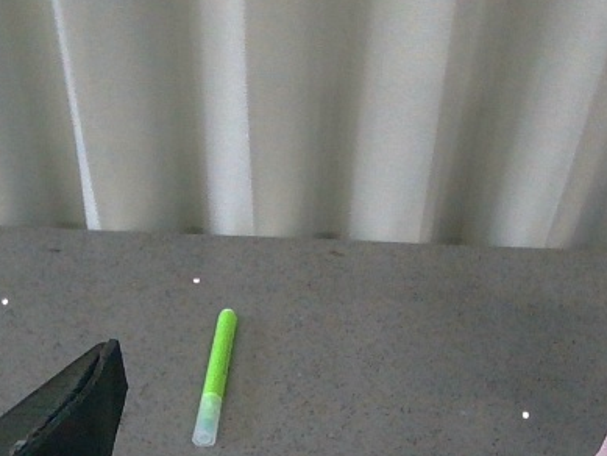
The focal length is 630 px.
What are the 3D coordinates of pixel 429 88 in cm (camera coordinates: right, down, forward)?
(11.5, -12.7, 56.5)

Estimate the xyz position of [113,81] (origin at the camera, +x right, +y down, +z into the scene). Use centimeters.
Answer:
(-17.5, -13.4, 57.5)

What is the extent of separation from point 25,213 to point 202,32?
28.3cm

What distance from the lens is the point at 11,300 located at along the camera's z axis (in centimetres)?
55.4

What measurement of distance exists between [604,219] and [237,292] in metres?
0.419

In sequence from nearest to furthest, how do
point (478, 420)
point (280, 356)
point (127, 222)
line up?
point (478, 420) < point (280, 356) < point (127, 222)

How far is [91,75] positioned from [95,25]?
45 millimetres

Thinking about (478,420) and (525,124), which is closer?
(478,420)

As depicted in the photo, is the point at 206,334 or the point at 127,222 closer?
the point at 206,334

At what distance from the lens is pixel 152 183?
653 millimetres

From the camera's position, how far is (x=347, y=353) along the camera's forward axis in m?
0.511

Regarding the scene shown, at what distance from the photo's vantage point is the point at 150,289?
0.575 metres

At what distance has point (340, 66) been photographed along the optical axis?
0.589m

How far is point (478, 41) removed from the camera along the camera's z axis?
575mm

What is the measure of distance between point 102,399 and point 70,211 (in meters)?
0.641

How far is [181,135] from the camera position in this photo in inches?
25.10

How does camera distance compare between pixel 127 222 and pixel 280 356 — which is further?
pixel 127 222

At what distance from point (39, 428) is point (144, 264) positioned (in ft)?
1.793

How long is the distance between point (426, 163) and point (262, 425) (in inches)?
11.92

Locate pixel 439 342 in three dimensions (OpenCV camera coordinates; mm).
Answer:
(116, 98, 526)

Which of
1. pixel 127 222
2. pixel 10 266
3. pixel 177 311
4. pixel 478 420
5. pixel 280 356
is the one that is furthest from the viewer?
pixel 127 222

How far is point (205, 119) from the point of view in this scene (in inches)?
24.35

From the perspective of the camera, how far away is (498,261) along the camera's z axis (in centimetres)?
63.7
